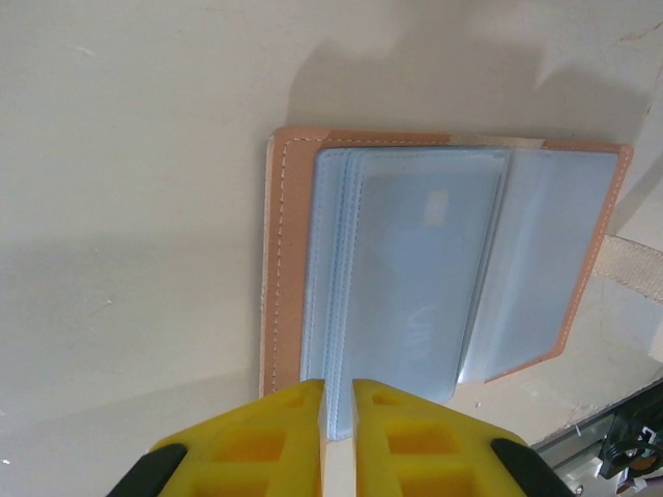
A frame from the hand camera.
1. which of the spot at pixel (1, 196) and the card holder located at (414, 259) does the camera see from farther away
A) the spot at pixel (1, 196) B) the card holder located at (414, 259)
B
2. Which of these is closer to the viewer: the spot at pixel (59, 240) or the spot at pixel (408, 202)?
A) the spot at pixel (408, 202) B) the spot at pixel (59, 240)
B
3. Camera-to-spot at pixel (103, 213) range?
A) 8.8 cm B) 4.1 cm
A
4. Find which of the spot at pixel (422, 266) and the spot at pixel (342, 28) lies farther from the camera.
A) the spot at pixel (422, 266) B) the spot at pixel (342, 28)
A
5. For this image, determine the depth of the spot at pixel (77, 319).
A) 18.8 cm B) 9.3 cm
B
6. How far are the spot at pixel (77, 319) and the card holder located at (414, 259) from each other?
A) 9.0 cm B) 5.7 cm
A
